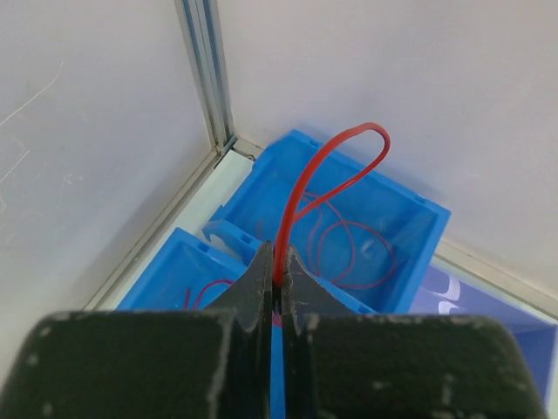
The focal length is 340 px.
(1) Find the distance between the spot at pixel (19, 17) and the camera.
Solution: Looks like 22.4 cm.
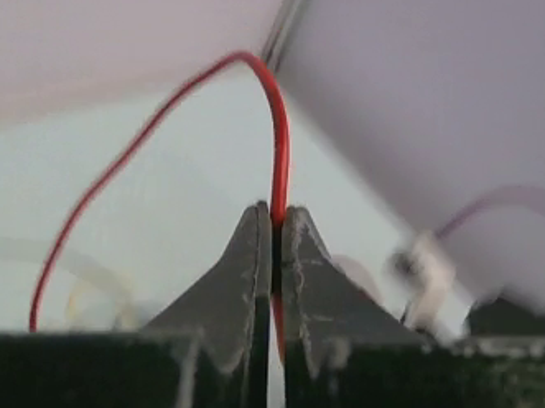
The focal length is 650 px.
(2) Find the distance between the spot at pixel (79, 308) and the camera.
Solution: Looks like 69.6 cm.
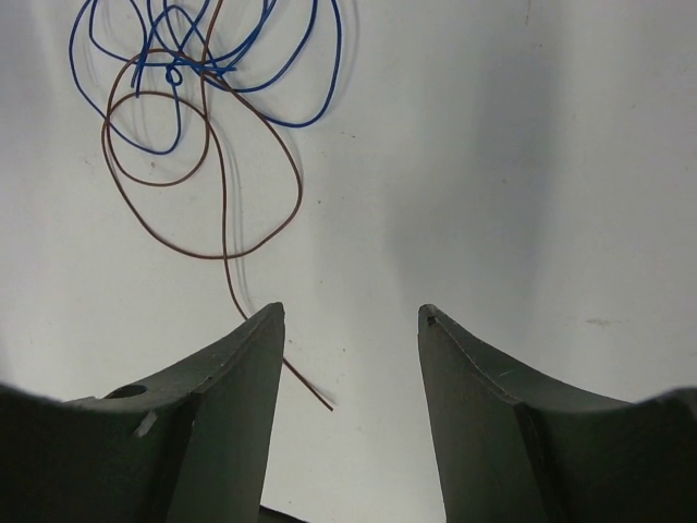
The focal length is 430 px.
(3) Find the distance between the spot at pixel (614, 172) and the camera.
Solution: Looks like 16.1 cm.
